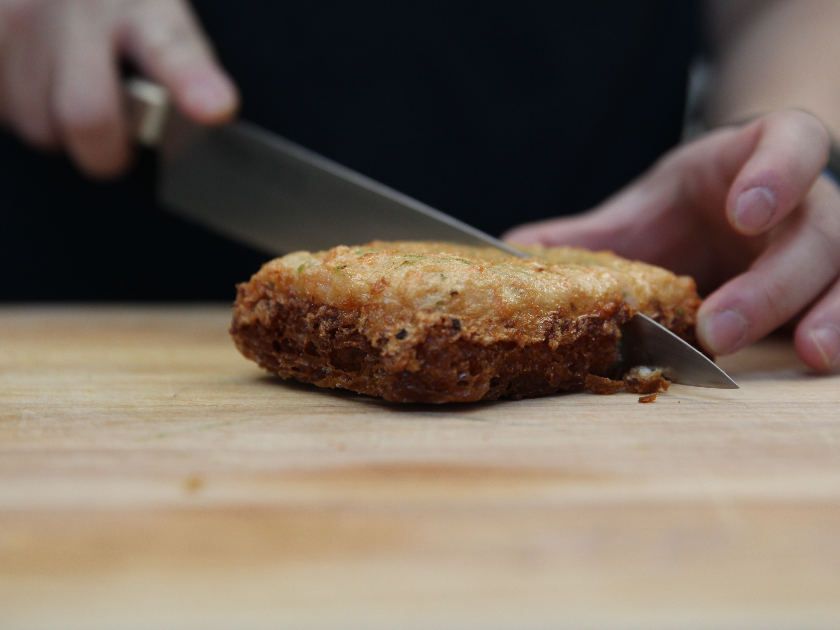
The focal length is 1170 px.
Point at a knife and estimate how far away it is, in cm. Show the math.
Position in the image: (327, 209)
Edge pixels: (131, 122), (736, 383)
Apparent size = sqrt((736 - 131)^2 + (383 - 122)^2) = 659 px
Actual size: about 21.0 cm
Depth = focal length * actual size / apparent size = 1170 * 21.0 / 659 = 37.3 cm
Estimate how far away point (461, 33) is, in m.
0.463
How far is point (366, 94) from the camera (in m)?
0.462
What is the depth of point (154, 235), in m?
0.472
